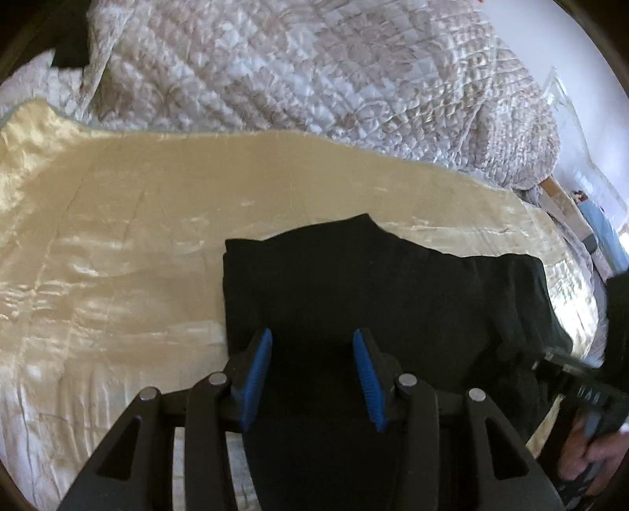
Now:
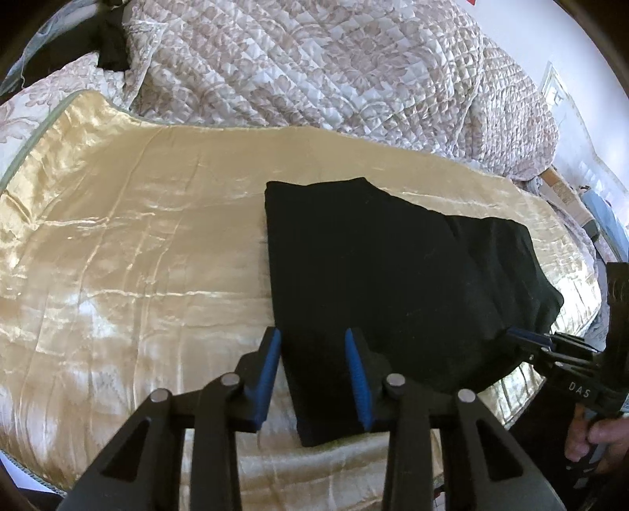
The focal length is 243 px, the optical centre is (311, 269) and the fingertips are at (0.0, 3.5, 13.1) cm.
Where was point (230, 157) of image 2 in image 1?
[188, 180]
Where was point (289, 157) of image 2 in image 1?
[265, 177]
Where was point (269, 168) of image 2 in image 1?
[236, 197]
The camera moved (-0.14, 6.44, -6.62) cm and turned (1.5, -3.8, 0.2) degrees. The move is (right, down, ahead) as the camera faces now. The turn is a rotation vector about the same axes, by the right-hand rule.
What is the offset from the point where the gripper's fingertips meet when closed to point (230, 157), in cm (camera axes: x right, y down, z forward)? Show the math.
Same point in image 1: (188, 180)
Lens distortion: too large to triangulate
Depth ≈ 27.3 cm
Right of the camera ≈ -10.2 cm
Down from the camera ≈ -14.3 cm
Offset = (right, down, depth) − fingertips = (-10.2, -14.3, 27.3) − (0.0, 3.5, 13.1) = (-10.2, -17.8, 14.2) cm
Would the fingertips close on that exact spot? no
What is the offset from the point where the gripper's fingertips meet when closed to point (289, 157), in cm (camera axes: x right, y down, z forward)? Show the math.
Same point in image 1: (265, 177)
Lens distortion: too large to triangulate
Depth ≈ 29.4 cm
Right of the camera ≈ -2.8 cm
Down from the camera ≈ -14.9 cm
Offset = (right, down, depth) − fingertips = (-2.8, -14.9, 29.4) − (0.0, 3.5, 13.1) = (-2.8, -18.4, 16.3) cm
Would the fingertips close on that exact spot? no
